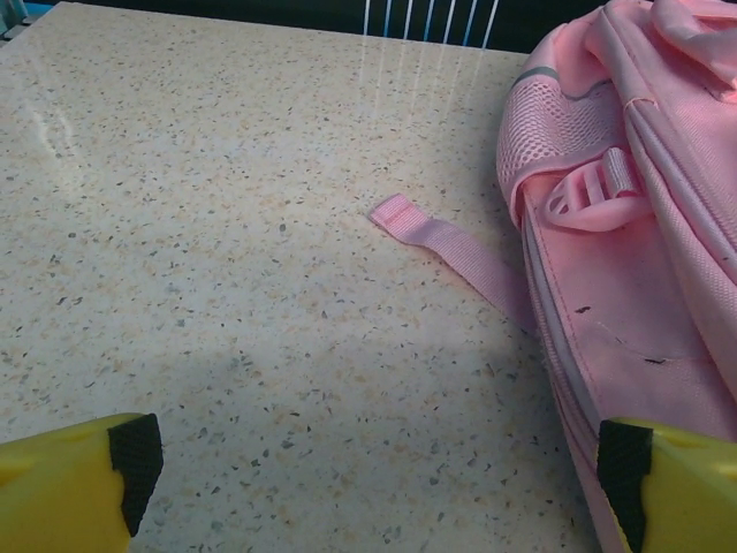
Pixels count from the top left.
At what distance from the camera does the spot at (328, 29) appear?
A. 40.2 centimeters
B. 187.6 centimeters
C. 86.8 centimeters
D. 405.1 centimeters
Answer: A.
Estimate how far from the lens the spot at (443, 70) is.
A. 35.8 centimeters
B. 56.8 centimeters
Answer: A.
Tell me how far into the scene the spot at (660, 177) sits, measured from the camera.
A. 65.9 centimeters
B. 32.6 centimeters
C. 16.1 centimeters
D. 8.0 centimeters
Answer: C.
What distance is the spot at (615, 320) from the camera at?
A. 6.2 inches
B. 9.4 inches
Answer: A.
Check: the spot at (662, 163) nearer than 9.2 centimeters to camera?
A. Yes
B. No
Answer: B.
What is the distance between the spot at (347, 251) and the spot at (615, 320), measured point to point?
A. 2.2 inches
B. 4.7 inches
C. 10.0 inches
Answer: B.
